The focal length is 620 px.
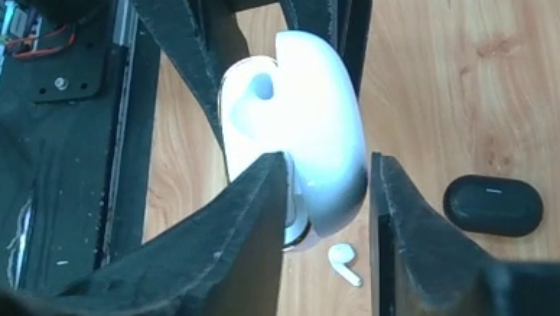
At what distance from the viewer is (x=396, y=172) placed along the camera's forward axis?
0.127 metres

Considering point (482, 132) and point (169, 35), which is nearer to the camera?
point (169, 35)

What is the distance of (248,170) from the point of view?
5.27 inches

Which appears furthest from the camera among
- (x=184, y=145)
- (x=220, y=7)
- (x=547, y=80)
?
(x=184, y=145)

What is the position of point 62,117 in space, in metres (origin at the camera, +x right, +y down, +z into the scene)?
(-0.185, -0.036, 0.554)

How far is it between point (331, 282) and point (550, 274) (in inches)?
16.70

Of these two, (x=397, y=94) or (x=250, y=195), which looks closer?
(x=250, y=195)

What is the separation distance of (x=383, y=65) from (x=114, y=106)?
0.765 feet

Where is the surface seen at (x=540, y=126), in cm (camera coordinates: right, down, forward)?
(19.1, -2.3, 43.7)

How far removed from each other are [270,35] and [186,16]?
361 millimetres

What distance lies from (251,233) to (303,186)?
0.133 ft

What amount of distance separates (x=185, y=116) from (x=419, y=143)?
19.5 cm

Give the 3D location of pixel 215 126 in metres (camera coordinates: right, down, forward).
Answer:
(-0.018, -0.010, 0.185)

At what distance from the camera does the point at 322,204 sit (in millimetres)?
145

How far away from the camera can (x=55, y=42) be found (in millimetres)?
570

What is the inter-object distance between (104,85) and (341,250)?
0.256m

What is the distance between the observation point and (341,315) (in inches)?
17.33

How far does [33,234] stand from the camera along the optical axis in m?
0.527

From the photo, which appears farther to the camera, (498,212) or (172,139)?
(172,139)

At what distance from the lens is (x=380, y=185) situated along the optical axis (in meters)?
0.119

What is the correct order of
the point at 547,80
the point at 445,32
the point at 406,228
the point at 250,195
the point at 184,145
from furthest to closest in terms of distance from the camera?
1. the point at 184,145
2. the point at 445,32
3. the point at 547,80
4. the point at 250,195
5. the point at 406,228

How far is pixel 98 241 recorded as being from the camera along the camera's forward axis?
512mm

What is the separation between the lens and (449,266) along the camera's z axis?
0.264ft
